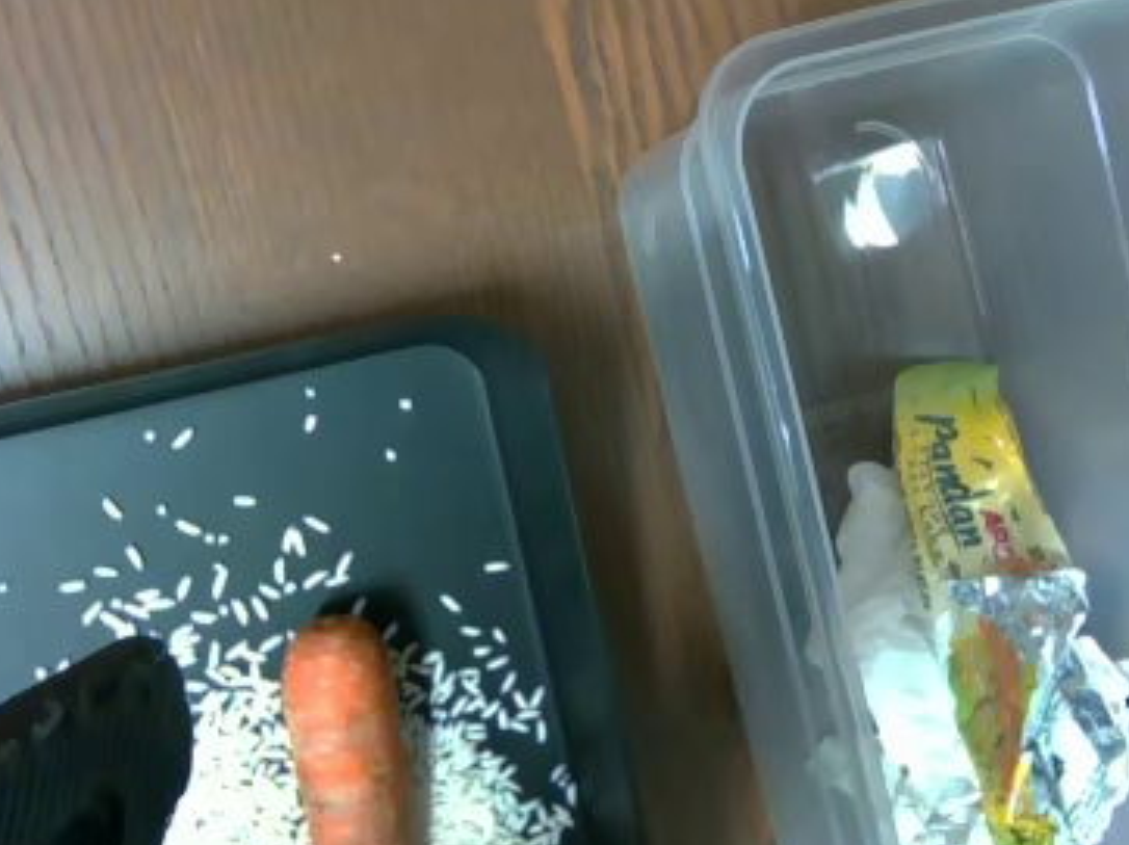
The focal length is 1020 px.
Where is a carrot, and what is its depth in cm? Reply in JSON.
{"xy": [341, 700], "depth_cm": 24.9}
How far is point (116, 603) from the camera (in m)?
0.257
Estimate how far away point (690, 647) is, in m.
0.311
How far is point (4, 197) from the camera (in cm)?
24.9
